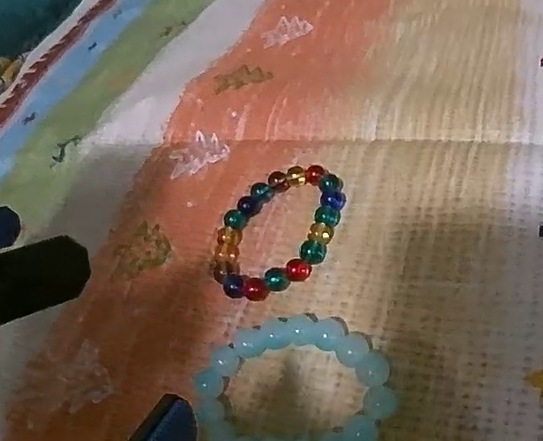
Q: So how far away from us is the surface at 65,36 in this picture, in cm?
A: Approx. 61.0 cm.
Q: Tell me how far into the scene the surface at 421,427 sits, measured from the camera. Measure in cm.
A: Approx. 14.1 cm.
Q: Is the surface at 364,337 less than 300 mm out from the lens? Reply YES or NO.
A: YES.
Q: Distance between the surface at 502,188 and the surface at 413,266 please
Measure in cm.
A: Approx. 5.1 cm.
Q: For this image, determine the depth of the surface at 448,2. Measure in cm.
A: Approx. 30.0 cm.
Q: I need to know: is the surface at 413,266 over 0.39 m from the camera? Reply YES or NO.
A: NO.
